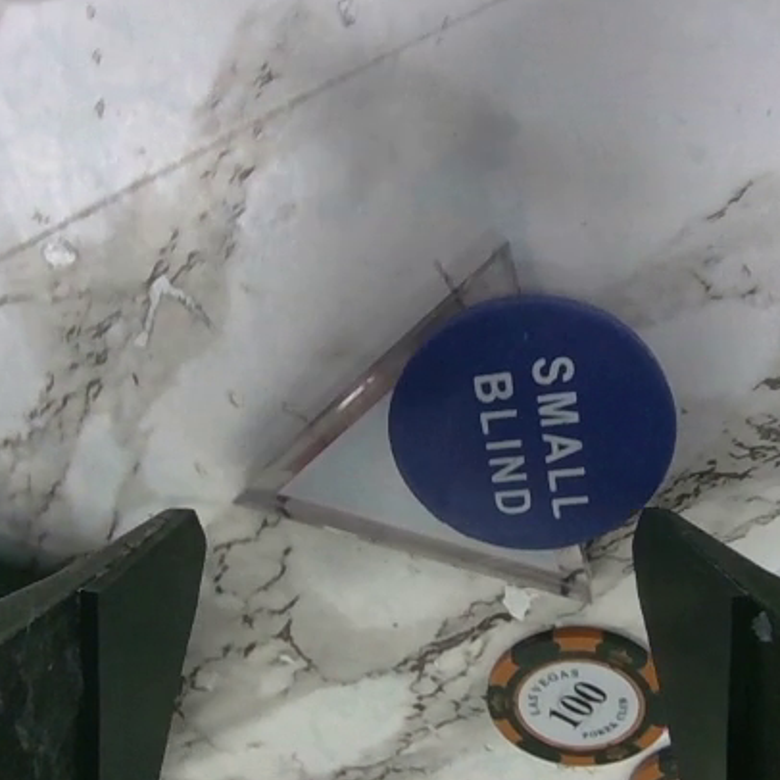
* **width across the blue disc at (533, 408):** 47 mm
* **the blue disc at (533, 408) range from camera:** 136 mm
